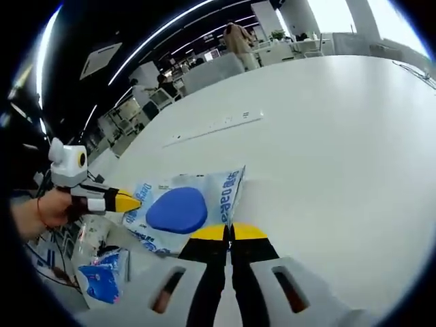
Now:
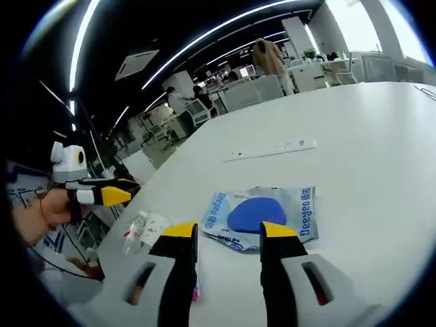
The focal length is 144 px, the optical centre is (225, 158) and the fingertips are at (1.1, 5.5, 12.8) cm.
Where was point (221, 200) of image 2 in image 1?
[145, 192]
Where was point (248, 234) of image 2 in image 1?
[163, 232]
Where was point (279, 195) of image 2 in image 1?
[203, 183]
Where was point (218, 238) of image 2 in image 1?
[136, 235]
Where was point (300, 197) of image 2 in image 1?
[223, 184]
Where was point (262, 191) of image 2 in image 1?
[187, 179]
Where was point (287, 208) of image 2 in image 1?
[208, 199]
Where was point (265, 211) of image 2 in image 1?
[185, 204]
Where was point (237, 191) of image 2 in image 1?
[162, 181]
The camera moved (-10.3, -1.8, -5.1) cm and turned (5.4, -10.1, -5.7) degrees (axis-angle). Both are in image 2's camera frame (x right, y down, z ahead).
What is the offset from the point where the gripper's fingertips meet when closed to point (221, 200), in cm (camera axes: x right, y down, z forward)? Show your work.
In image 1: (145, 192)
Lens distortion: too large to triangulate
Depth ≈ 30.3 cm
Right of the camera ≈ -0.9 cm
Down from the camera ≈ 9.1 cm
From the fingertips = (right, down, depth) − fingertips = (-0.9, 9.1, 30.3) − (1.1, 5.5, 12.8) = (-2.0, 3.6, 17.5) cm
If I closed now, would that point be between the fingertips? no
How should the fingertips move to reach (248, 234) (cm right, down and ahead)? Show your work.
In image 1: (163, 232)
Lens distortion: too large to triangulate
Depth ≈ 22.0 cm
Right of the camera ≈ 3.9 cm
Down from the camera ≈ 13.0 cm
From the fingertips = (right, down, depth) − fingertips = (3.9, 13.0, 22.0) − (1.1, 5.5, 12.8) = (2.8, 7.5, 9.2) cm
If I closed now, would that point be between the fingertips? no
